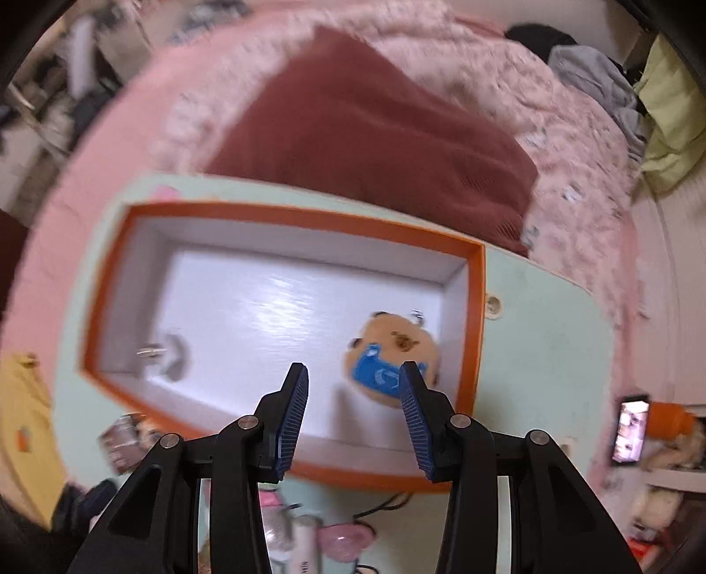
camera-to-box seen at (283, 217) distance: 14.2 centimeters
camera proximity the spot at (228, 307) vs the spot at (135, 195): the spot at (228, 307)
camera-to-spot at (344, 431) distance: 16.4 centimeters
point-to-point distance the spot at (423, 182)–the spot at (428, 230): 7.8 centimeters
